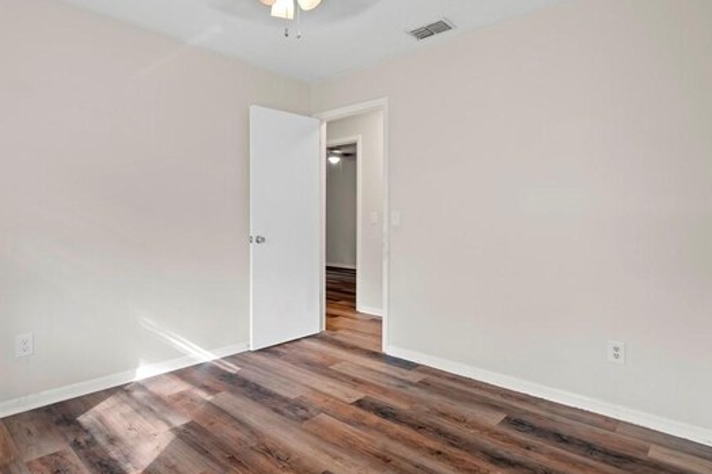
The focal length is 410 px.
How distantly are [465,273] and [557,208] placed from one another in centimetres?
75

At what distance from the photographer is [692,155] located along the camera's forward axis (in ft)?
7.07

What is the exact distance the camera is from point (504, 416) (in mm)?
2410

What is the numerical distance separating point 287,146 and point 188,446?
8.04 ft

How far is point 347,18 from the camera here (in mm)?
2569

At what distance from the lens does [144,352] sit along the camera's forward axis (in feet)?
9.24

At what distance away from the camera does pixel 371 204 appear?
496 cm

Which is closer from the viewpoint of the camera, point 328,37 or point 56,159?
point 56,159

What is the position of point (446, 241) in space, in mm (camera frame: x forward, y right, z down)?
(3075, 659, 26)

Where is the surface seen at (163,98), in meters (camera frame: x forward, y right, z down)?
(2.83, -1.39, -1.00)

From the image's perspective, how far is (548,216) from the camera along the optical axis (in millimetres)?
2619

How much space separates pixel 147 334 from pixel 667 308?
316 centimetres

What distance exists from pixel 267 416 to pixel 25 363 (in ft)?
4.72

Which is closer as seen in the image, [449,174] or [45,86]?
[45,86]

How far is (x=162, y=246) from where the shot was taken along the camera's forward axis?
2.87 m

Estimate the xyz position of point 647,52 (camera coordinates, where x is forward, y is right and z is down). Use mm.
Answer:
(2250, 1541, -986)

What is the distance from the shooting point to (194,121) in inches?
119

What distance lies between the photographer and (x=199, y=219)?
3.08 metres

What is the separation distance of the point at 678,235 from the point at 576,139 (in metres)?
0.72

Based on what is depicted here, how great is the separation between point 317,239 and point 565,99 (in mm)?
2306
